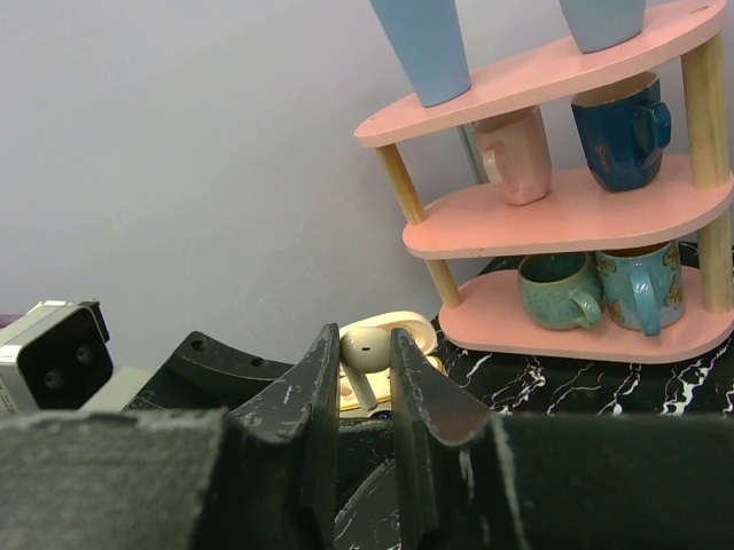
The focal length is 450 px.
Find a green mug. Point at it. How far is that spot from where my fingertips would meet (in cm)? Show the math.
Where the fingertips would meet: at (366, 338), depth: about 14.9 cm
Green mug: at (562, 292), depth: about 55.8 cm
Ahead = object depth - fingertip depth = 55.8 - 14.9 = 40.9 cm
Right of the fingertips: about 24.0 cm
Down from the fingertips: about -0.3 cm
Total distance = sqrt(ahead^2 + right^2 + down^2) = sqrt(40.9^2 + 24.0^2 + (-0.3)^2) = 47.4 cm
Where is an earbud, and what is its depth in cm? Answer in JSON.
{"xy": [365, 344], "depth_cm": 14.0}
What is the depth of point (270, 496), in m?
0.05
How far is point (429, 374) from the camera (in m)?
0.10
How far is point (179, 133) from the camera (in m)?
0.56
